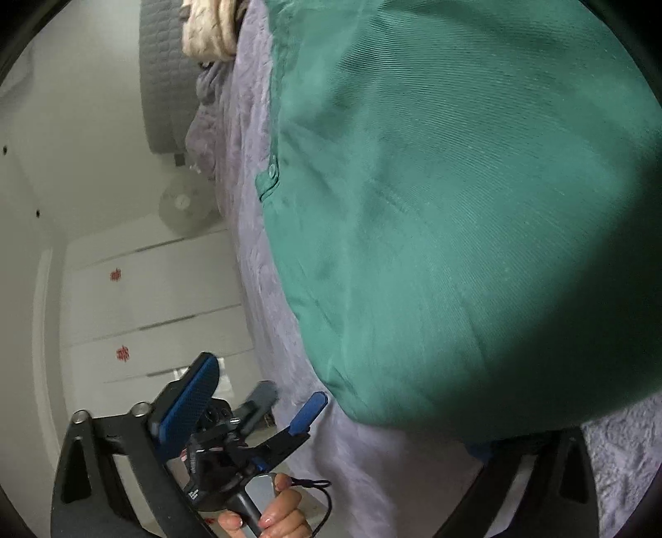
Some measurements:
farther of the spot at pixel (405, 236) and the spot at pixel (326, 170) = spot at pixel (326, 170)
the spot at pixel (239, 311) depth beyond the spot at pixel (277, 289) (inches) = 56.6
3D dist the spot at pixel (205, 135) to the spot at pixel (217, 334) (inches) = 49.7
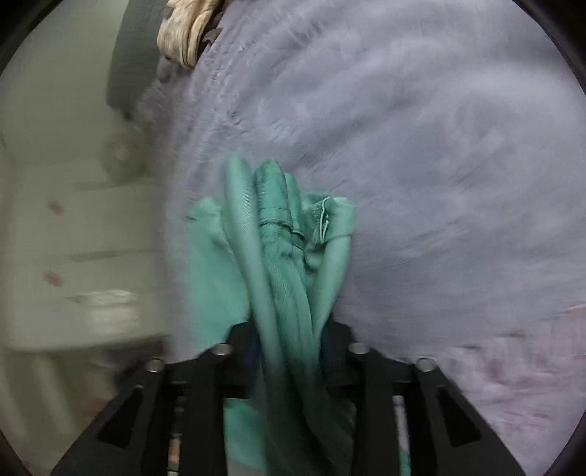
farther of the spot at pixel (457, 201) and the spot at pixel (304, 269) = spot at pixel (304, 269)
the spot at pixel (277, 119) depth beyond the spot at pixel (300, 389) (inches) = 2.2
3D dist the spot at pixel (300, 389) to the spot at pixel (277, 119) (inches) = 7.1
